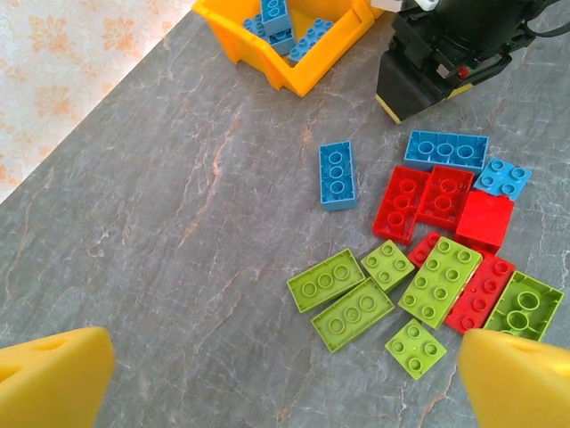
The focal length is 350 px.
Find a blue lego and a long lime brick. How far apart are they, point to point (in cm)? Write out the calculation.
Blue lego: at (501, 177), depth: about 28.2 cm
Long lime brick: at (335, 275), depth: about 30.5 cm
Offset in the image plane: about 15.6 cm
Depth offset = 30.5 - 28.2 = 2.3 cm
Total distance = sqrt(offset in the image plane^2 + depth offset^2) = sqrt(15.6^2 + 2.3^2) = 15.8 cm
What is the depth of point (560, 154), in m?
0.292
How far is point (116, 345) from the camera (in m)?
0.369
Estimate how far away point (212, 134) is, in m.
0.440
